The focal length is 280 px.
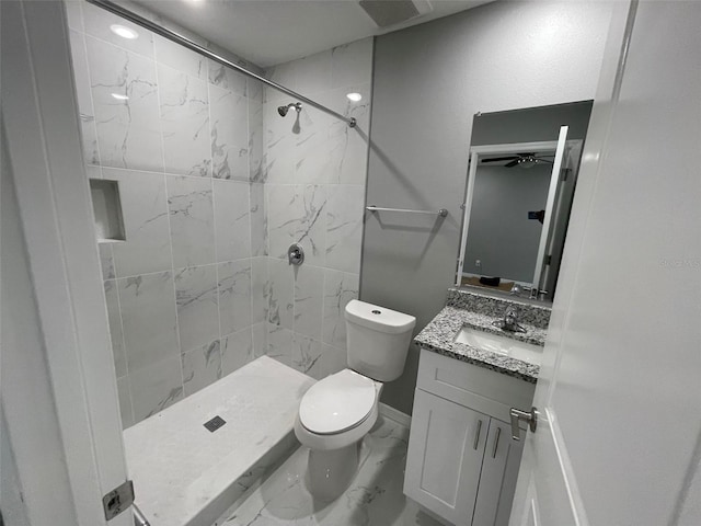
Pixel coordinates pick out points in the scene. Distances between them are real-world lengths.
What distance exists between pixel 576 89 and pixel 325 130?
4.22ft

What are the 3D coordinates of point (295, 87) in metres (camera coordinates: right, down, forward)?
(-0.38, -1.21, 1.89)

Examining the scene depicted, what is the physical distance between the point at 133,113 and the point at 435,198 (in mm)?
1680

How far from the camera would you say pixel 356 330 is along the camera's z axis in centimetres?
163

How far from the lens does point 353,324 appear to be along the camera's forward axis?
5.38ft

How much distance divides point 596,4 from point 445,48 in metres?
0.58

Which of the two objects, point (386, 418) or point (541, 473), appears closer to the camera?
point (541, 473)

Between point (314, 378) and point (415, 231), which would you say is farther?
point (314, 378)

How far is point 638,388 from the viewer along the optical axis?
1.06 ft

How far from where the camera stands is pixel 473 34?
4.33ft

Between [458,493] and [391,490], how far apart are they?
0.49 meters

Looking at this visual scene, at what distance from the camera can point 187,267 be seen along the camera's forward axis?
180cm

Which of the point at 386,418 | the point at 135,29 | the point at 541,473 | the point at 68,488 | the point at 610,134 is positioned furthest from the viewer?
the point at 386,418

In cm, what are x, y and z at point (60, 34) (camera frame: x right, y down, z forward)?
(-35, -28, 33)

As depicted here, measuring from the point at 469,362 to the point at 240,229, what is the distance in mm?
1757

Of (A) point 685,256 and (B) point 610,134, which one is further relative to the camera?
(B) point 610,134

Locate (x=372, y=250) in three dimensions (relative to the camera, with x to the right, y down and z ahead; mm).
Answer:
(145, -81, 1773)

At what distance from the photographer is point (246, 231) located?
6.93ft

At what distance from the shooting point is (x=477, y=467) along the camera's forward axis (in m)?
1.06

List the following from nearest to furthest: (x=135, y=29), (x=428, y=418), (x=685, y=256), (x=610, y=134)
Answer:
1. (x=685, y=256)
2. (x=610, y=134)
3. (x=428, y=418)
4. (x=135, y=29)

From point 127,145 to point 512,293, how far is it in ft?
7.02

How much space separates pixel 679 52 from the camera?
0.33 metres

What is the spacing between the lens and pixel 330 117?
5.79 ft
